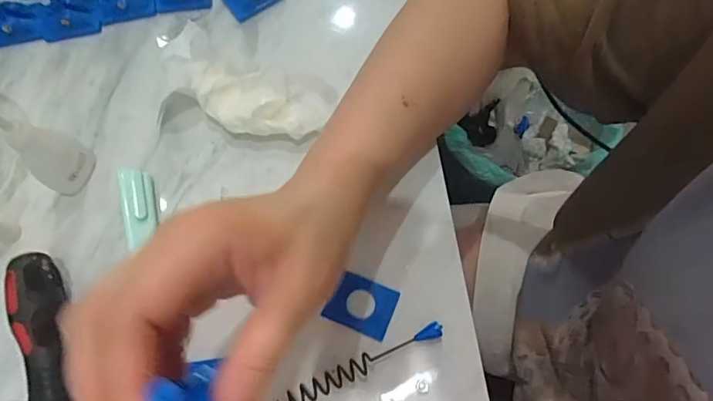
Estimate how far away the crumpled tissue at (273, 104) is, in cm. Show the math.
Edges: (190, 85), (336, 106)
Real size ≈ 10.5 cm
Size in the image = √((336 - 190)² + (106 - 85)²) = 148 px
Focal length ≈ 480 px
Depth = focal length × real size / size in the image = 480 × 10.5 / 148 = 34.1 cm
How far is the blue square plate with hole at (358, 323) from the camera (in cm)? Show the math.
Edges: (325, 305), (386, 332)
Real size ≈ 4.2 cm
Size in the image = √((386 - 325)² + (332 - 305)²) = 67 px
Depth = focal length × real size / size in the image = 480 × 4.2 / 67 = 30.1 cm
